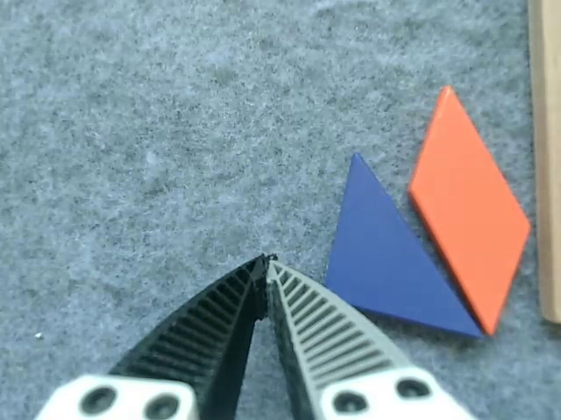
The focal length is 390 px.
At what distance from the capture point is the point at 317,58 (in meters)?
0.13

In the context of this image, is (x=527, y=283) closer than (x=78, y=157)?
Yes

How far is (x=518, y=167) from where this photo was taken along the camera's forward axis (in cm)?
12.2

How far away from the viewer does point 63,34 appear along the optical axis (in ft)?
0.48

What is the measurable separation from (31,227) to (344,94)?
0.12 m

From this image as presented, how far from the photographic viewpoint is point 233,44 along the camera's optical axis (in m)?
0.14

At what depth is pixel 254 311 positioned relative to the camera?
0.377 feet

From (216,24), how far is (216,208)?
0.06 meters

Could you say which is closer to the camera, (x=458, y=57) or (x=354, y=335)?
(x=354, y=335)

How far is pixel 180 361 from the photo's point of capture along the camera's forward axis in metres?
0.09

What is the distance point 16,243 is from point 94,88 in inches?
2.51

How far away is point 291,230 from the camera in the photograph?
13.1 cm

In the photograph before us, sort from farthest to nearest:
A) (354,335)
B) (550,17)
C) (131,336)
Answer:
(131,336), (550,17), (354,335)

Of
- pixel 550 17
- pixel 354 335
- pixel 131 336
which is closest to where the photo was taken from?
pixel 354 335

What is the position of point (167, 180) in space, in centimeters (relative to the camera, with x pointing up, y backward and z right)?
(1.0, -13.8, -3.9)

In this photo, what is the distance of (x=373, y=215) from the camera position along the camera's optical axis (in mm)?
119

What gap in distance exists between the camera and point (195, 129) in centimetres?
13.7

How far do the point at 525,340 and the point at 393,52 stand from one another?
98mm

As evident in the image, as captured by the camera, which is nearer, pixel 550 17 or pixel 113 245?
pixel 550 17

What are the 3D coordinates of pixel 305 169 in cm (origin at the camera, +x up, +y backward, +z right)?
(1.4, -13.1, 0.8)

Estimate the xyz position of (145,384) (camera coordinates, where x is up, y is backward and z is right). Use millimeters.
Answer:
(-33, -75, -25)

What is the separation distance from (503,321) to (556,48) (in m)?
0.08
